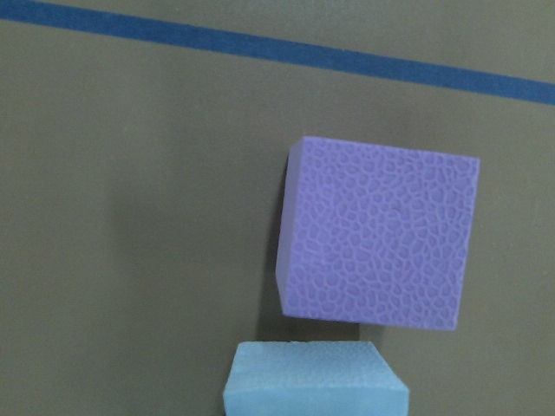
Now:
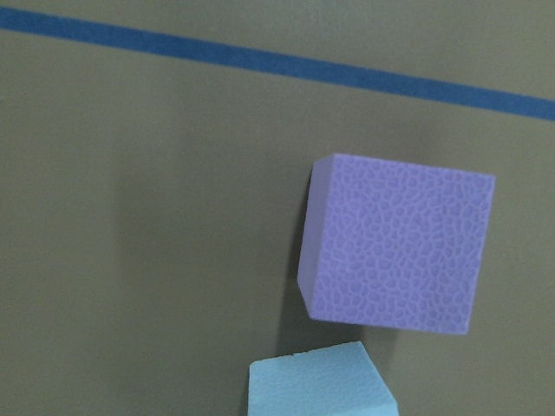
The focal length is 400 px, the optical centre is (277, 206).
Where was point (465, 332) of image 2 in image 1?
[453, 327]
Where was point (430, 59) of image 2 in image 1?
[411, 38]
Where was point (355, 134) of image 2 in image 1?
[333, 120]
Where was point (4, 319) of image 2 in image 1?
out of view
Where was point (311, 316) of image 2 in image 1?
[285, 312]
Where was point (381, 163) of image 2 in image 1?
[357, 145]
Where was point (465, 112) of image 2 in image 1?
[449, 94]
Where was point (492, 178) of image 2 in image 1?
[476, 161]
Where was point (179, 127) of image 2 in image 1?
[145, 116]
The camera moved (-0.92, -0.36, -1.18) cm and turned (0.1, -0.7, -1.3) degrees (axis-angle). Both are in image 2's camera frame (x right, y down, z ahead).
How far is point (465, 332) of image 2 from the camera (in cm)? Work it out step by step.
Match in image 1: (453, 327)
Lens distortion: small
With the camera's turn undone = (453, 327) rotated by (-0.1, 0.7, 1.3) degrees = (456, 332)
Shift in x = 456 − 465 = -9 px, too small to triangulate
Estimated depth ≈ 15.0 cm
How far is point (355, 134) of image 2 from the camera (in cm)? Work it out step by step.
Match in image 1: (333, 120)
Lens distortion: small
With the camera's turn undone = (333, 120) rotated by (-0.1, 0.7, 1.3) degrees = (340, 122)
Shift in x = 340 − 355 = -15 px
Pixels from centre = 340 − 277 = 63 px
Depth = (focal length × move right − pixels from centre × move ahead) / shift = (400 × (-0.92) − 63 × (-1.18)) / (-15) = (-368 − (-74.34)) / (-15) = -293.66 / (-15) = 19.6 cm
